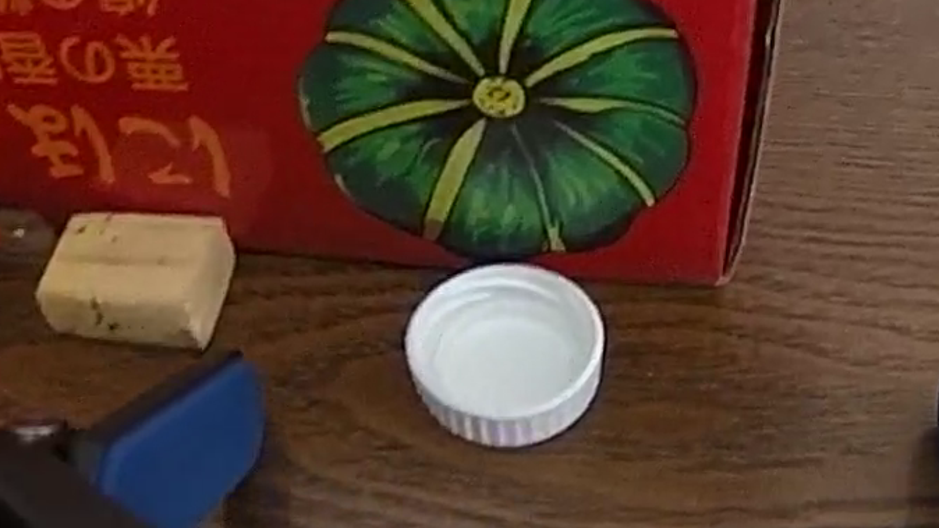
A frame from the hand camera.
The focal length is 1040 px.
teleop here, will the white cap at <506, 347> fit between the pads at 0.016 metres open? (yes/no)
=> No.
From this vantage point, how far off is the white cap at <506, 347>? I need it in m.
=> 0.157 metres from the camera.
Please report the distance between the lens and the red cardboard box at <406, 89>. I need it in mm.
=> I'd say 151 millimetres.
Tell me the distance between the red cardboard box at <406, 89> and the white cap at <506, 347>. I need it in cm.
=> 4.2 centimetres
